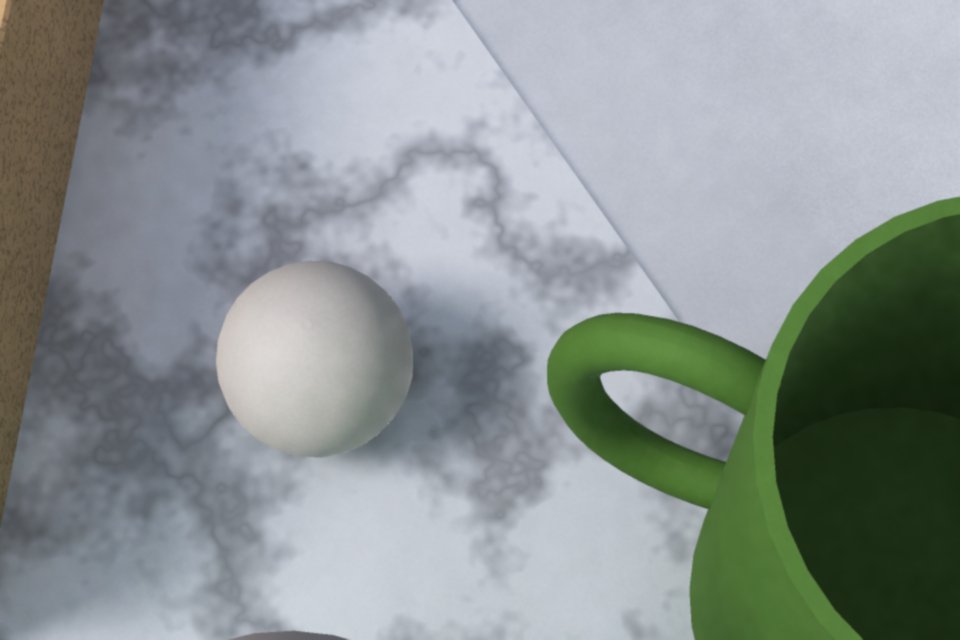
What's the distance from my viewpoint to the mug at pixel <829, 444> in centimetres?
40.6cm

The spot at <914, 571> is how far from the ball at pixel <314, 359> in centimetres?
13.0cm

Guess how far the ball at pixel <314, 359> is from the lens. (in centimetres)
37.6cm

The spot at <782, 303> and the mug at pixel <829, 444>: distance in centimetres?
3.5cm

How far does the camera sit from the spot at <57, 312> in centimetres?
42.2cm

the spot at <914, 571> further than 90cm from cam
No

